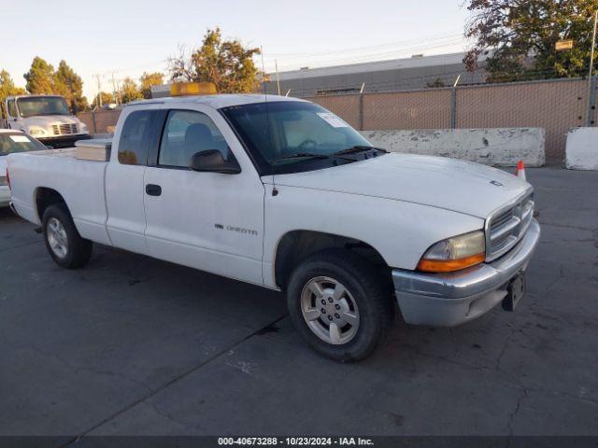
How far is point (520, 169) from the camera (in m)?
5.535
